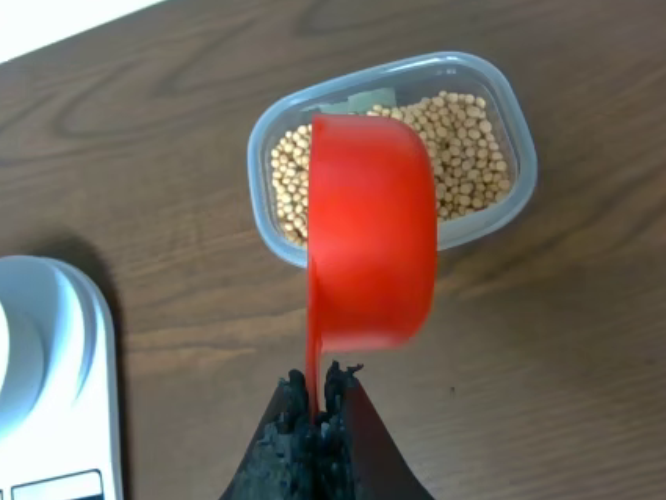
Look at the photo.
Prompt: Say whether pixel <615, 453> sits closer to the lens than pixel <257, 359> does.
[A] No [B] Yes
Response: B

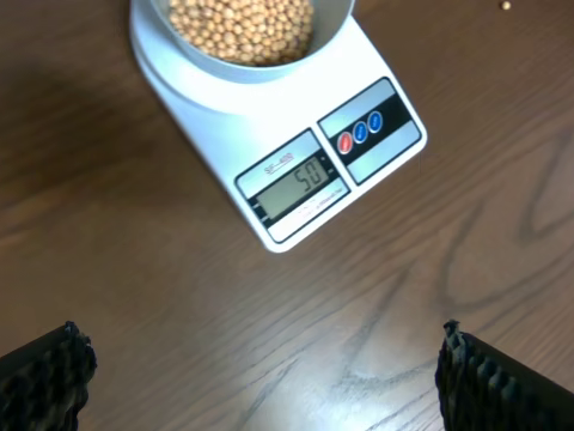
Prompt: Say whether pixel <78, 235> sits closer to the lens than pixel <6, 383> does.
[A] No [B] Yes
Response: A

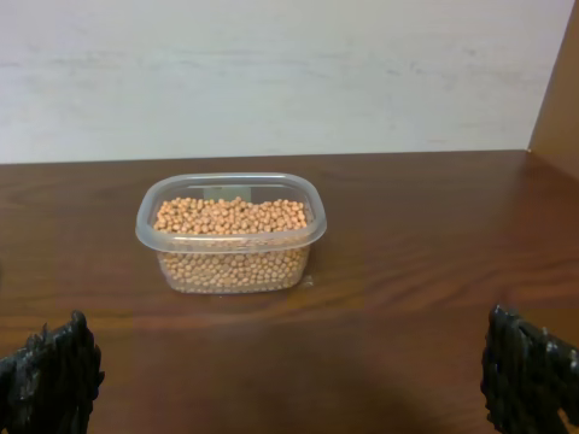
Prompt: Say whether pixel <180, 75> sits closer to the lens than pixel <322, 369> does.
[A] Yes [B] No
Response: B

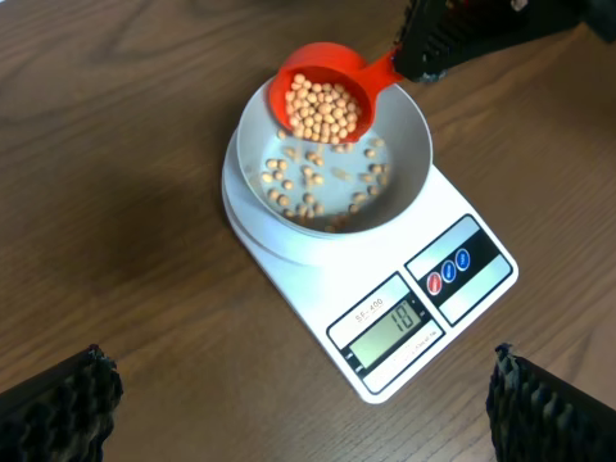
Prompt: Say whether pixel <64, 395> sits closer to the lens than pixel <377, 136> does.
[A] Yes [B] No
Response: A

